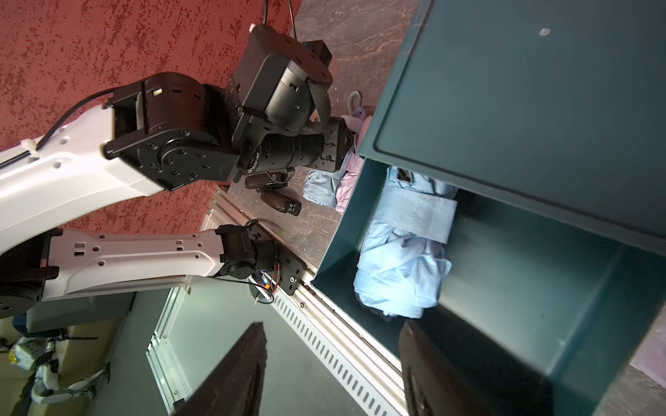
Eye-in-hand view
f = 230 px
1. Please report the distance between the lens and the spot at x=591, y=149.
~12.5 cm
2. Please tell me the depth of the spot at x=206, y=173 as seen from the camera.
~20.9 cm
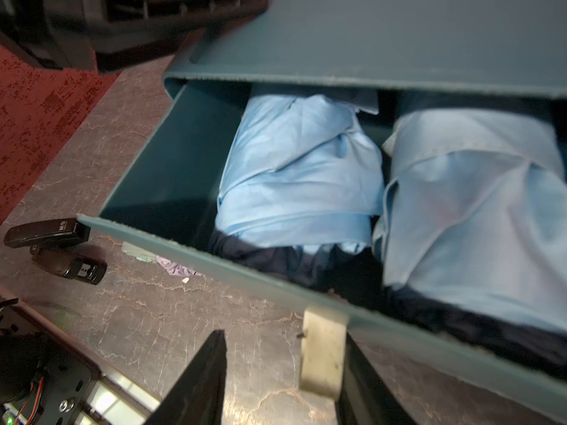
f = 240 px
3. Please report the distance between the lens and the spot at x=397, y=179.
~10.2 cm
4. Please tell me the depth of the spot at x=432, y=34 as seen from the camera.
~8.6 cm
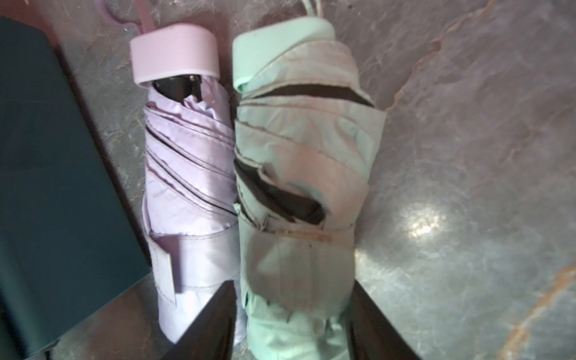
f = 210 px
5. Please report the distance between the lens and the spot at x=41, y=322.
~11.7 cm
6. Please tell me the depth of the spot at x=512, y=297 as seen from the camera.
~11.2 cm
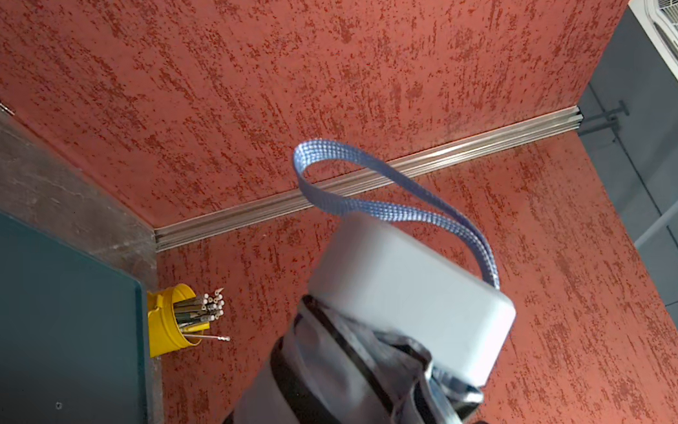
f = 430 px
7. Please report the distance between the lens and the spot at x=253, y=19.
~61.4 cm
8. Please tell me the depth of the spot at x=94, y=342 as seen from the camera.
~31.4 cm
